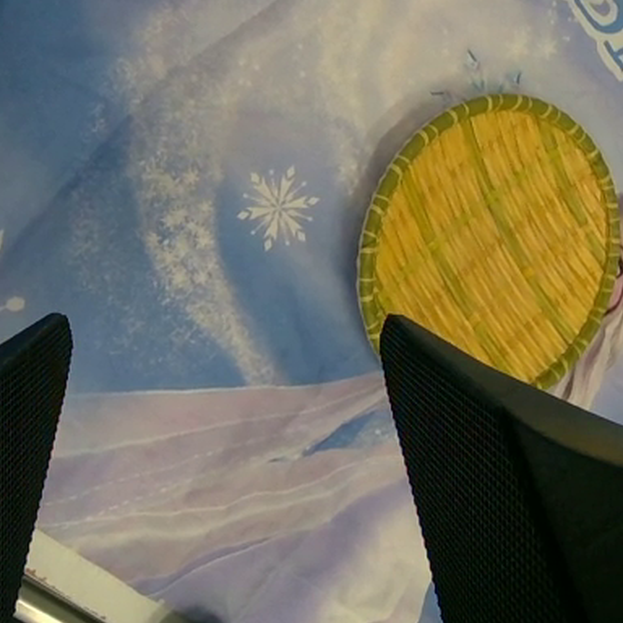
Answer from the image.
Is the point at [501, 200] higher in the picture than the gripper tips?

Yes.

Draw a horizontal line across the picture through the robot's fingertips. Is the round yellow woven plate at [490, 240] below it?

No.

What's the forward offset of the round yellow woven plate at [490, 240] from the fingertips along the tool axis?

The round yellow woven plate at [490, 240] is 152mm ahead.

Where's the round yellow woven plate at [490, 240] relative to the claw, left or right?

From what I can see, right.

